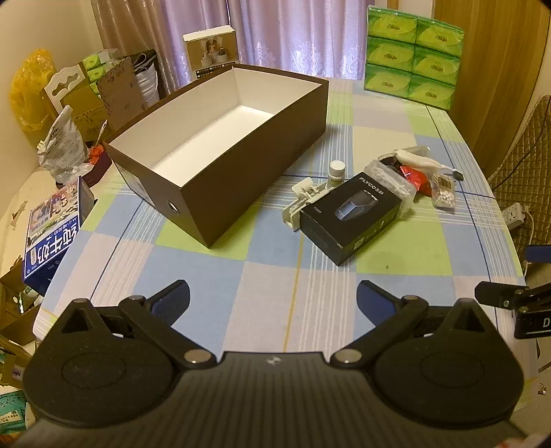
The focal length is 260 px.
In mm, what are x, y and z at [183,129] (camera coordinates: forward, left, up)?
(499, 194, 194)

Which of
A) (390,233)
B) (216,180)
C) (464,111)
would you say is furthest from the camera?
(464,111)

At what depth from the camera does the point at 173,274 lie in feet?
1.084

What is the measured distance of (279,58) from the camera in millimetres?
1404

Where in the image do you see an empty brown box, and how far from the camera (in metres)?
(254, 165), 0.356 metres

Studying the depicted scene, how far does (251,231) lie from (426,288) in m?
0.261

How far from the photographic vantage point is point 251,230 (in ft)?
1.219

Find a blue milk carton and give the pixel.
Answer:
(51, 241)

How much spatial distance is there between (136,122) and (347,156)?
0.402 m

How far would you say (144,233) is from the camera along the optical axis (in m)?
0.378

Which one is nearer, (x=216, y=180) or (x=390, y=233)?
(x=216, y=180)

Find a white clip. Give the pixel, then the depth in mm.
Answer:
(303, 198), 356 mm

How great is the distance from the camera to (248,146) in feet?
1.062

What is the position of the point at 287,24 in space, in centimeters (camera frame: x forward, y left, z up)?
(121.4, -7.7, 117.2)

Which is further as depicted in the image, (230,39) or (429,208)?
(230,39)

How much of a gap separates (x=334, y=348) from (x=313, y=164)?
1.027 ft

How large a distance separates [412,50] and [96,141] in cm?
135.8

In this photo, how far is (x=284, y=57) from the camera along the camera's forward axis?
1.392 metres

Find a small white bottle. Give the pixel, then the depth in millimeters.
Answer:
(335, 172), 382 millimeters

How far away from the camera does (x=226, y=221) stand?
0.364 m

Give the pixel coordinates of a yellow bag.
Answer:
(29, 93)

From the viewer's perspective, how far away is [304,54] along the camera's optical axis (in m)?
1.340

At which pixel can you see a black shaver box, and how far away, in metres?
(351, 221), 0.315 metres
